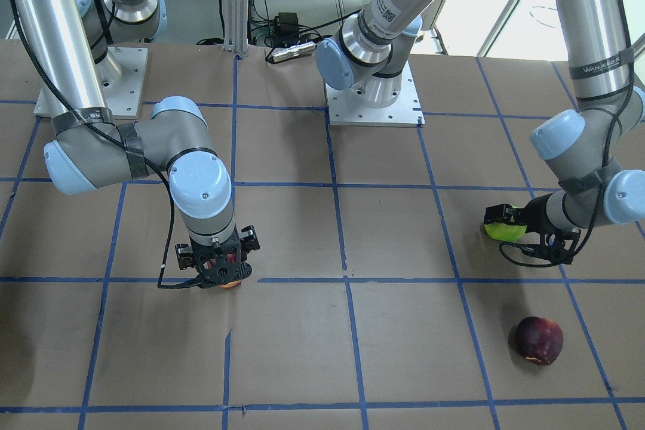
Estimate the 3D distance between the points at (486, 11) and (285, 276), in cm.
239.8
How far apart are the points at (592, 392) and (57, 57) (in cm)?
105.5
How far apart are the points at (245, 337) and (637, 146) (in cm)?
113.5
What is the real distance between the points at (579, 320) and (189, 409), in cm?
78.9
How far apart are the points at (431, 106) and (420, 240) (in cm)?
42.7
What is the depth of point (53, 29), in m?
0.527
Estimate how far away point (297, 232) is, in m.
0.911
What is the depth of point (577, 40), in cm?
66.2
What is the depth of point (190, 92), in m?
1.106
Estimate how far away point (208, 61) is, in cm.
116.8
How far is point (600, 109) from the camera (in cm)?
63.3
